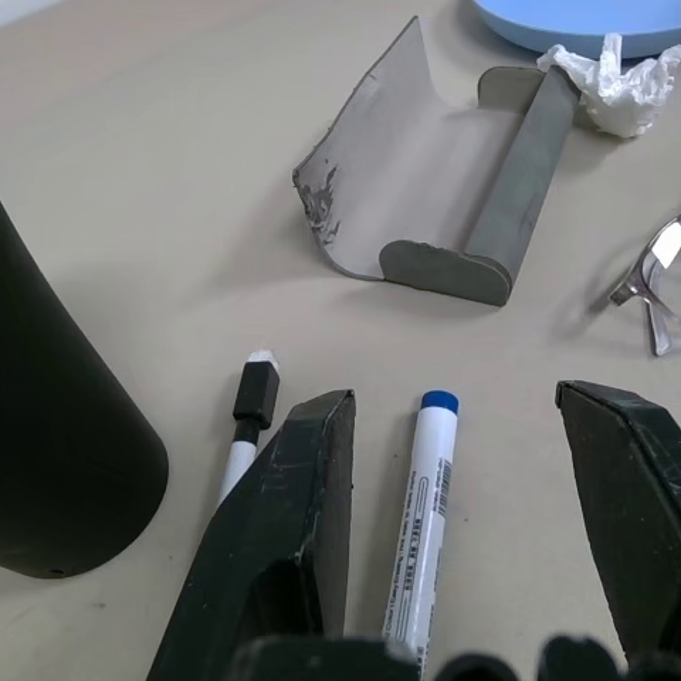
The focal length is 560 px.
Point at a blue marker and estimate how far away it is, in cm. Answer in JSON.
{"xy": [412, 596], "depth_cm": 13.8}
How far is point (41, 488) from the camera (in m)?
0.125
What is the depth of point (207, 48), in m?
0.329
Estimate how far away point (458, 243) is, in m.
0.219
